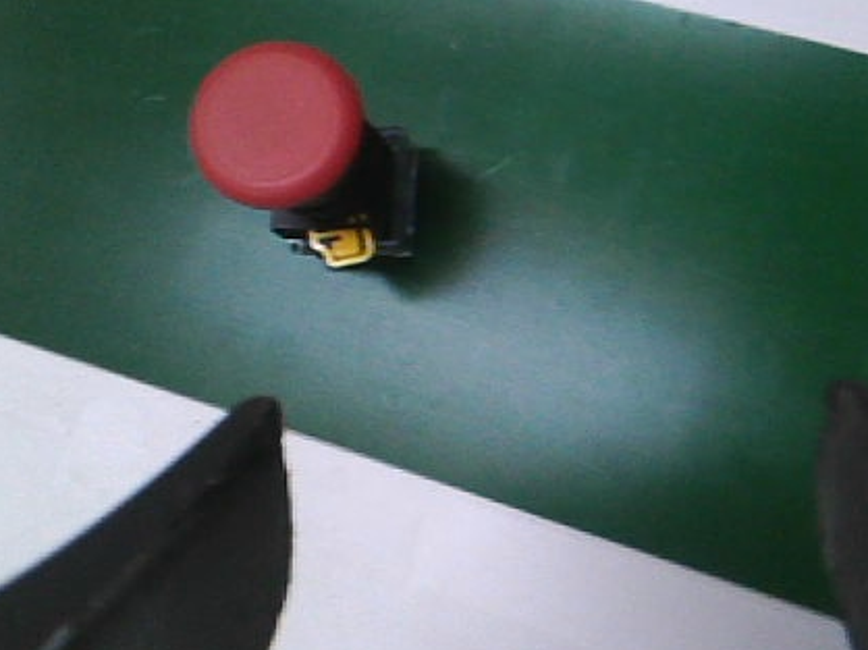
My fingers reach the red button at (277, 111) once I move 6 cm to the left, 1 cm up and 11 cm forward.
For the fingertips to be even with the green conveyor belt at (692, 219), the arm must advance 16 cm.
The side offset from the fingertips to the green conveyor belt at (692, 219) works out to 4 cm to the right.
